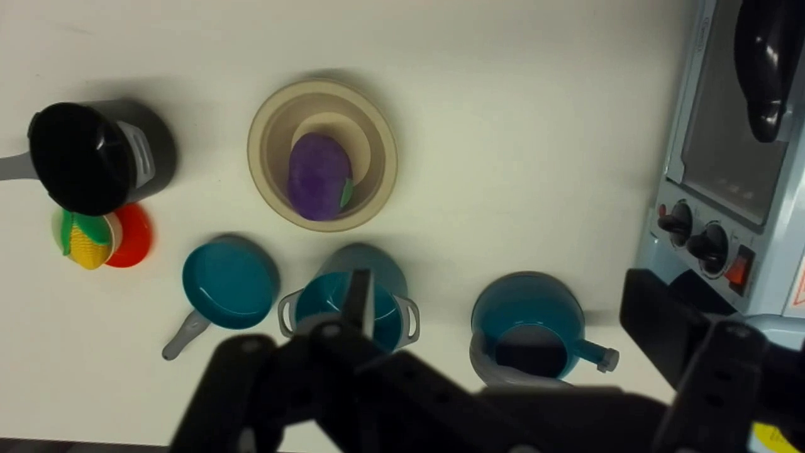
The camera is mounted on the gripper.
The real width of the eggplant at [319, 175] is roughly 2.4 inches.
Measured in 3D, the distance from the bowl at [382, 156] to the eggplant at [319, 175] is 2.7 inches.
